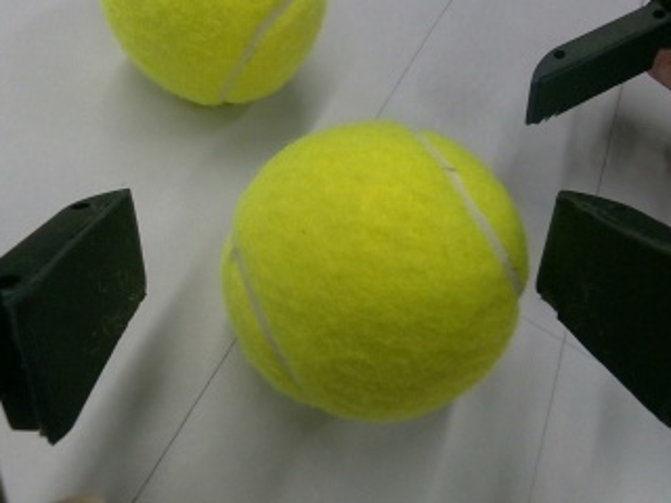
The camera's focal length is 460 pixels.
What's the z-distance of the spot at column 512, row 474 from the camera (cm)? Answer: 13.1 centimetres
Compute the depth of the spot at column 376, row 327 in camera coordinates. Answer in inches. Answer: 3.0 inches
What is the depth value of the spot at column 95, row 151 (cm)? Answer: 13.7 centimetres
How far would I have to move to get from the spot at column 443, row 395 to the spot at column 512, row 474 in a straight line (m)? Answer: 0.065 metres
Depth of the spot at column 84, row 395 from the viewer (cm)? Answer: 7.2 centimetres
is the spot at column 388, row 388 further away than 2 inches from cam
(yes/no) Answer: yes
